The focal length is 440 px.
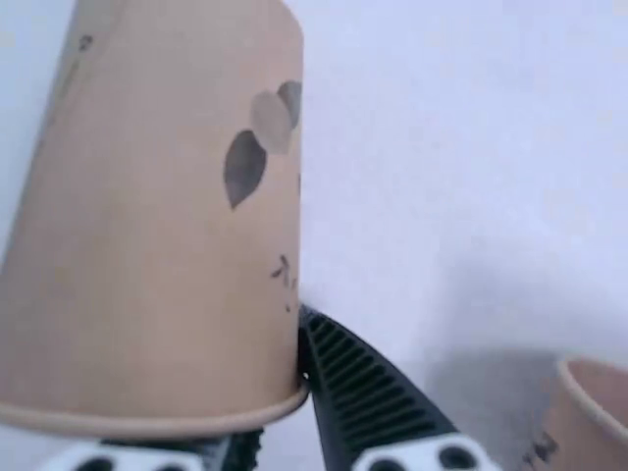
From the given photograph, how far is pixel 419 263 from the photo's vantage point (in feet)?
0.493

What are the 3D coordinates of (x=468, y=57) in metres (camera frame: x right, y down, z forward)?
(0.049, -0.057, 0.141)

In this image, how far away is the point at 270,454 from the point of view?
166mm

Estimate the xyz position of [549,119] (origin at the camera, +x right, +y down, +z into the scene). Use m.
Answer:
(0.074, -0.037, 0.139)

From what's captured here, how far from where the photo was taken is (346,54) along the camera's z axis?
0.487 ft

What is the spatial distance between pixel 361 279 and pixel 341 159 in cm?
4.1

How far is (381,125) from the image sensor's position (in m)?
0.148

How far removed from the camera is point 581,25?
0.465 feet

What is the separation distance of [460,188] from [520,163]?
20 mm

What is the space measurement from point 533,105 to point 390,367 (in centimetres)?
9.4

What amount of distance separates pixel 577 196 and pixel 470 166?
1.39 inches

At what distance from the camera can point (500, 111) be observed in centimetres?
14.1

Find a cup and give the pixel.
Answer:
(158,217)

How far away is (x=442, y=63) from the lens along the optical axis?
0.143 m

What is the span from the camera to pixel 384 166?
0.487ft
